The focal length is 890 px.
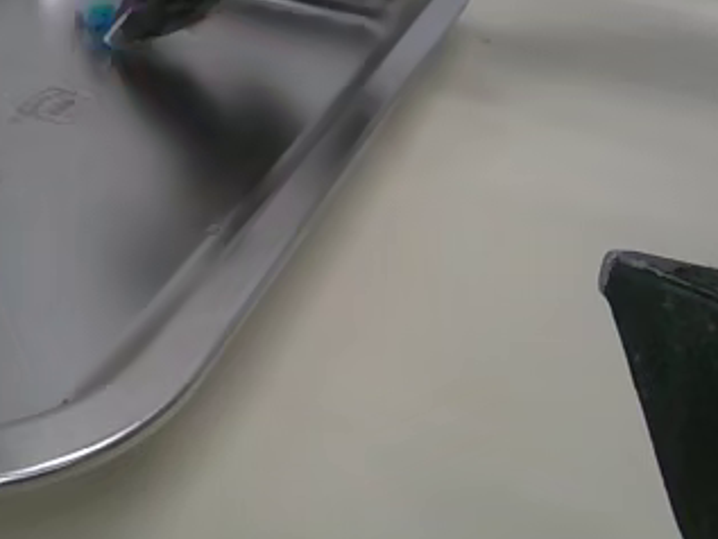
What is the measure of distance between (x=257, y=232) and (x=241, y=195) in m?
0.049

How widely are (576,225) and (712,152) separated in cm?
8.0

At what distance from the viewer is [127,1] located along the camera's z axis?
292mm

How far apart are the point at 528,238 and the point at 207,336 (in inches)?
4.24

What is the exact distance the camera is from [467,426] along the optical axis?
17.2 centimetres

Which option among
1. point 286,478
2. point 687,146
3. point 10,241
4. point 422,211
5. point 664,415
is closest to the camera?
point 664,415

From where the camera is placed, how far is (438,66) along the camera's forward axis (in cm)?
31.8

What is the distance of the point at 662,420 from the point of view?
9.6 centimetres

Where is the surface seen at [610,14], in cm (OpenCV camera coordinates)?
(10.7, -11.0, 39.7)

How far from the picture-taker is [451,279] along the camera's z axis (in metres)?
0.211

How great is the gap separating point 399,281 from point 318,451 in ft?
0.191

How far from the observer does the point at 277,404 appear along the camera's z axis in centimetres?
16.7

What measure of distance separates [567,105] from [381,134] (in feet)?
0.251

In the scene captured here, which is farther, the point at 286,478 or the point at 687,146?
the point at 687,146

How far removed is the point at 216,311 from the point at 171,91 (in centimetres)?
13.8

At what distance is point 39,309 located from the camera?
17.9 cm

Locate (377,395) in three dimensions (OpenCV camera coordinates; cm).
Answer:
(0.3, 2.4, 17.5)

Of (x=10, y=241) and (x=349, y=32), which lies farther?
(x=349, y=32)

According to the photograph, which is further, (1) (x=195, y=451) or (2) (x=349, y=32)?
(2) (x=349, y=32)

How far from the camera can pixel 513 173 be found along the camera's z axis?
0.262 metres

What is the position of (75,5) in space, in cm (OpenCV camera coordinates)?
(-10.9, -10.1, 32.7)

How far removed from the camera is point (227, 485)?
149 millimetres

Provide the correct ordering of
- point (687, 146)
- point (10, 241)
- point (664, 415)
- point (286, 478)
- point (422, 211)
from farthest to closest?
point (687, 146) → point (422, 211) → point (10, 241) → point (286, 478) → point (664, 415)
